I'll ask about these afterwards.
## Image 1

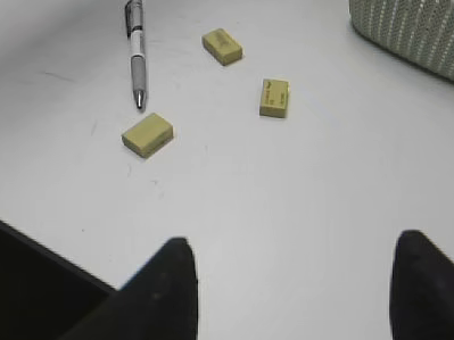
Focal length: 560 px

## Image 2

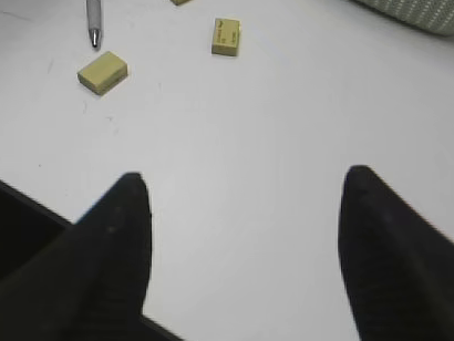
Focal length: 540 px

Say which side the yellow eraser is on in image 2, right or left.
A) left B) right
A
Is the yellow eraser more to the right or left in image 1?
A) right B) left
B
